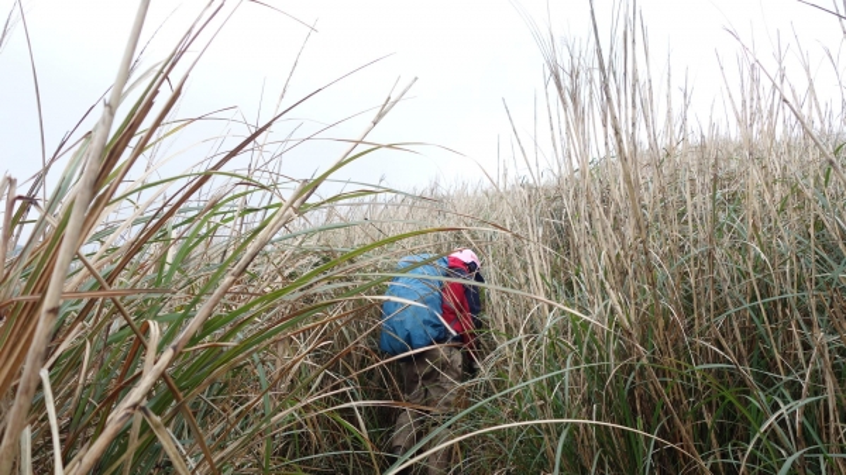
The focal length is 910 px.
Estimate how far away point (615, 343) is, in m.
2.86
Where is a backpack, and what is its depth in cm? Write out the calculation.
Pixel: (418, 315)
Edges: (402, 353), (427, 254)
Span in pixels = sqrt((427 - 402)^2 + (353 - 254)^2) = 102 px
True span ≈ 50.0 cm
Distance = focal length * true span / span in pixels = 910 * 50.0 / 102 = 446.1 cm
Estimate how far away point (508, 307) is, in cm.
369.2
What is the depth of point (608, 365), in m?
2.85
